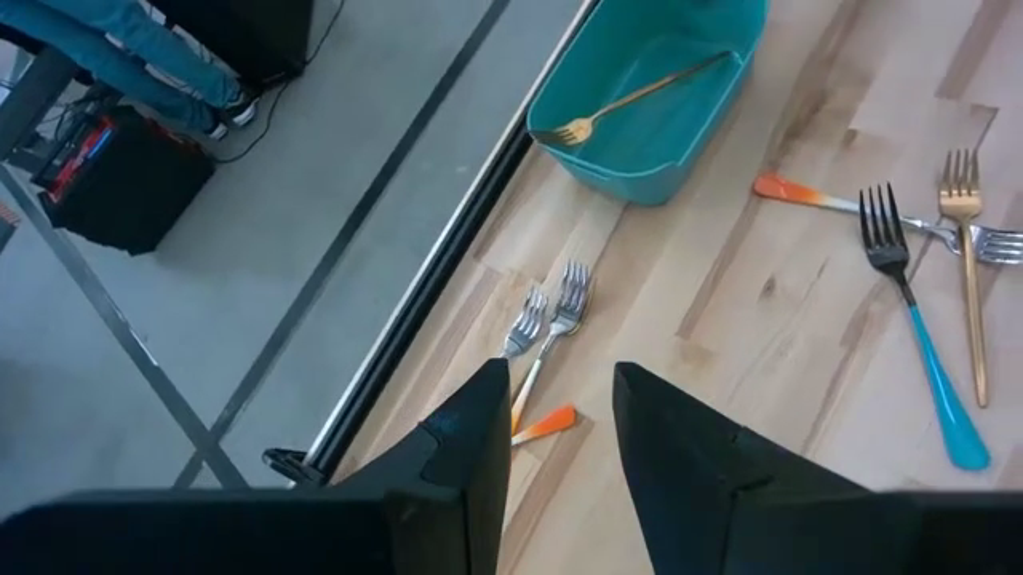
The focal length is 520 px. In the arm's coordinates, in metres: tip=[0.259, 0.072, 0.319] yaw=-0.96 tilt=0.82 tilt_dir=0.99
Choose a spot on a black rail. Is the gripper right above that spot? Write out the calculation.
Black rail: pixel (429, 299)
Where the gripper would land: (692, 476)
Gap right in the image ≈ -0.238 m
Gap up in the image ≈ 0.180 m
Image right, in the arm's axes = (cos(yaw), sin(yaw)) = (cos(-0.96), sin(-0.96)) = (0.574, -0.819)
Image up, in the arm's axes = (-sin(yaw), cos(yaw)) = (0.819, 0.574)
Move = gap right × image right + gap up × image up = -0.238 × (0.574, -0.819) + 0.180 × (0.819, 0.574) = (0.011, 0.298) m
Target = tip + move = (0.259, 0.072) + (0.011, 0.298) = (0.270, 0.370) m
Length of the move = √(0.011² + 0.298²) = 0.298 m
Lined up (within 0.02 m)? 0.298 ≥ 0.02, so no
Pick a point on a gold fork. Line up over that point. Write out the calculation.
Gold fork: pixel (630, 98)
Where the gripper would land: (692, 476)
Gap right in the image ≈ -0.008 m
Gap up in the image ≈ 0.325 m
Image right, in the arm's axes = (cos(yaw), sin(yaw)) = (cos(-0.96), sin(-0.96)) = (0.574, -0.819)
Image up, in the arm's axes = (-sin(yaw), cos(yaw)) = (0.819, 0.574)
Move = gap right × image right + gap up × image up = -0.008 × (0.574, -0.819) + 0.325 × (0.819, 0.574) = (0.262, 0.193) m
Target = tip + move = (0.259, 0.072) + (0.262, 0.193) = (0.521, 0.265) m
Length of the move = √(0.262² + 0.193²) = 0.325 m
Already lined up (within 0.02 m)? 0.325 ≥ 0.02, so no
